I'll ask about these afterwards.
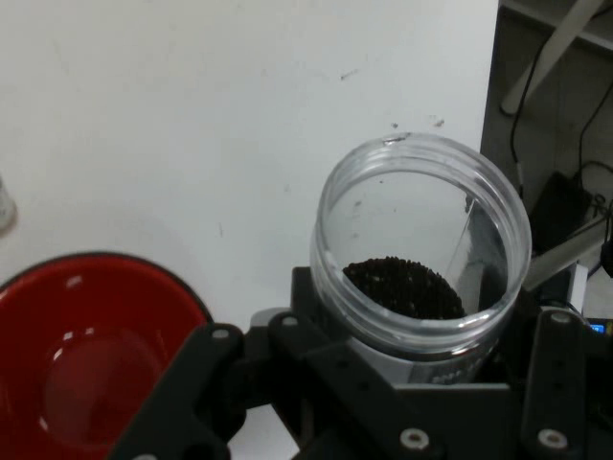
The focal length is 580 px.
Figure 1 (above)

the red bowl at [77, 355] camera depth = 0.40 m
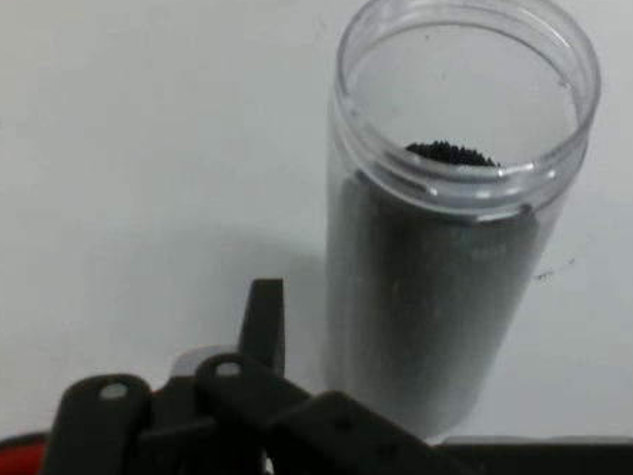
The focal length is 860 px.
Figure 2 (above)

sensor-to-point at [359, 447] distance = 0.11 m
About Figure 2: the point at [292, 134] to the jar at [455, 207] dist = 0.22 m
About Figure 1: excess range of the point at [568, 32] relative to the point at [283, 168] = 0.59 m
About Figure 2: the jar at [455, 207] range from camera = 0.19 m
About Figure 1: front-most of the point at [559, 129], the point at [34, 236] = The point at [34, 236]
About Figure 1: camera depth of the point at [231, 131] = 0.51 m
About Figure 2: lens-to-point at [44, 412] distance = 0.34 m
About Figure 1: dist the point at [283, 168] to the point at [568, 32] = 0.84 m
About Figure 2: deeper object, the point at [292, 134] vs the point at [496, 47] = The point at [292, 134]
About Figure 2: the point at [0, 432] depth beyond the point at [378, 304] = 0.09 m
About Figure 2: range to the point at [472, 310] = 0.24 m
